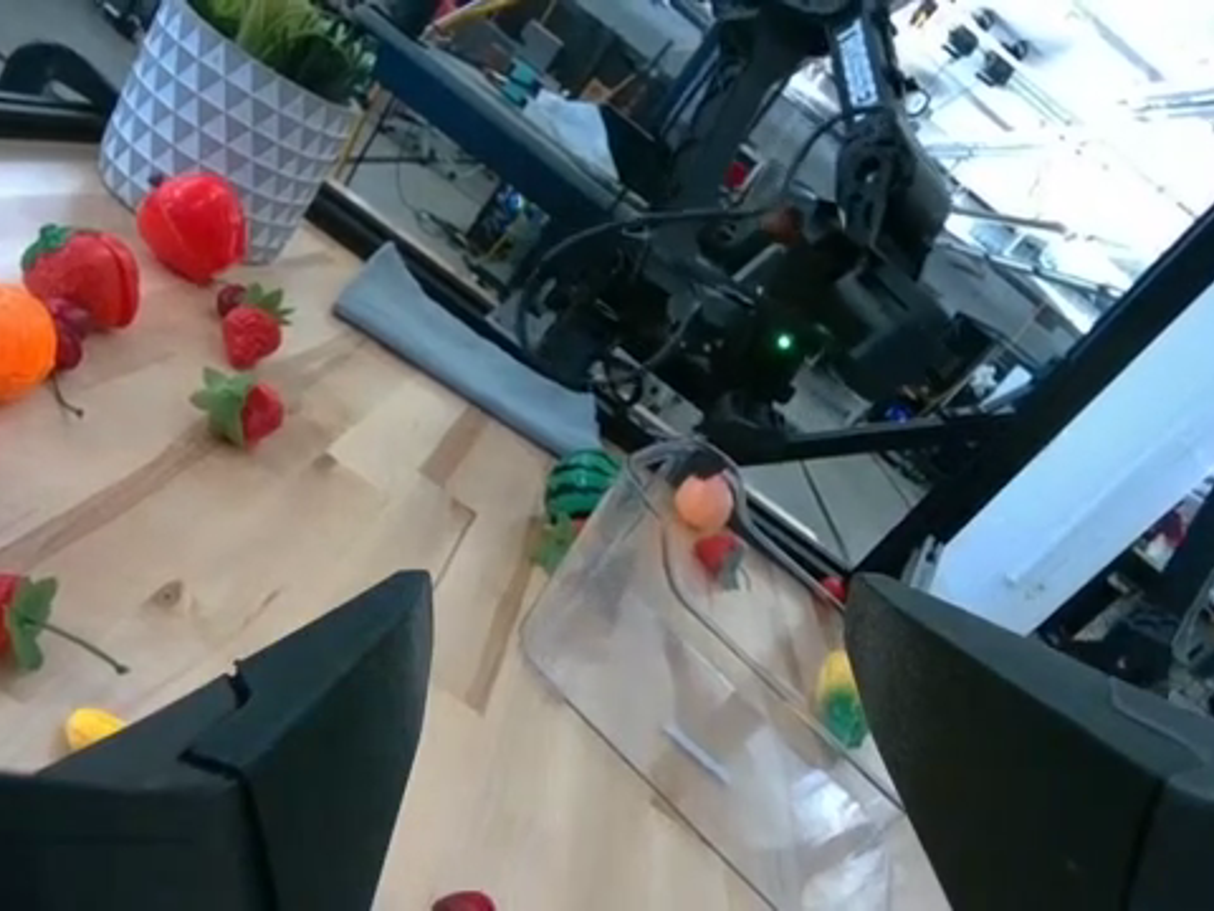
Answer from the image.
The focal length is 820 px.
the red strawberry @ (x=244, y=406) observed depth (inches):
12.9
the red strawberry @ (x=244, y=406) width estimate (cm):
3.3
